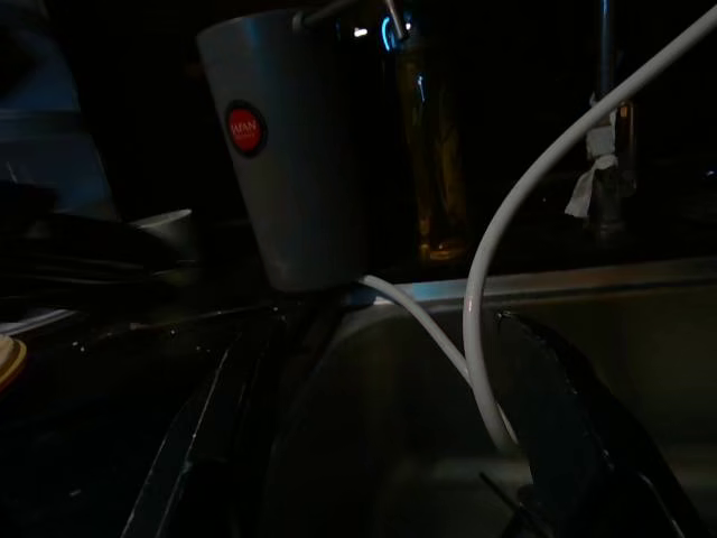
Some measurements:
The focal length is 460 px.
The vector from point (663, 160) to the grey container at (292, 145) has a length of 14.5in.
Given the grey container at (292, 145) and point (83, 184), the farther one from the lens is point (83, 184).
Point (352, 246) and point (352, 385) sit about 5.1in from each other.
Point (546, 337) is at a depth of 3.6in.
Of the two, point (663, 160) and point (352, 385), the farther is point (663, 160).
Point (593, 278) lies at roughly 15.7in from the camera.
